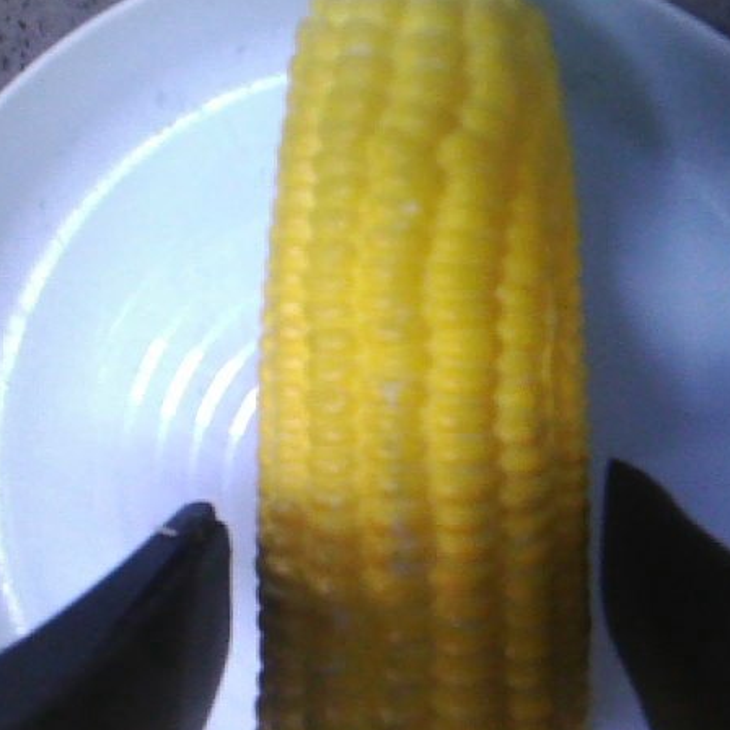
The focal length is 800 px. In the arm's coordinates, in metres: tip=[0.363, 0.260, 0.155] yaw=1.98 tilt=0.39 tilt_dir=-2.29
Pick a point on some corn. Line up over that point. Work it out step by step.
Corn: at (422, 501)
Spot straight below the gripper: (425, 556)
Error right in the image ≈ 0.004 m
Error up in the image ≈ 0.012 m
Image right, in the arm's axes = (cos(yaw), sin(yaw)) = (cos(1.98), sin(1.98)) = (-0.398, 0.917)
Image up, in the arm's axes = (-sin(yaw), cos(yaw)) = (-0.917, -0.398)
Move = error right * image right + error up * image up = 0.004 * (-0.398, 0.917) + 0.012 * (-0.917, -0.398) = (-0.013, -0.001) m
Target = tip + move = (0.363, 0.260) + (-0.013, -0.001) = (0.350, 0.259) m
Length of the move = sqrt((-0.013)^2 + (-0.001)^2) = 0.013 m
Lined up already (within 0.02 m)? 0.013 < 0.02, so yes
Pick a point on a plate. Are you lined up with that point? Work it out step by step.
Plate: at (75, 272)
Spot straight below the gripper: (425, 556)
Error right in the image ≈ -0.069 m
Error up in the image ≈ 0.045 m
Image right, in the arm's axes = (cos(yaw), sin(yaw)) = (cos(1.98), sin(1.98)) = (-0.398, 0.917)
Image up, in the arm's axes = (-sin(yaw), cos(yaw)) = (-0.917, -0.398)
Move = error right * image right + error up * image up = -0.069 * (-0.398, 0.917) + 0.045 * (-0.917, -0.398) = (-0.014, -0.081) m
Target = tip + move = (0.363, 0.260) + (-0.014, -0.081) = (0.349, 0.179) m
Length of the move = sqrt((-0.014)^2 + (-0.081)^2) = 0.082 m
Lined up (within 0.02 m)? 0.082 >= 0.02, so no
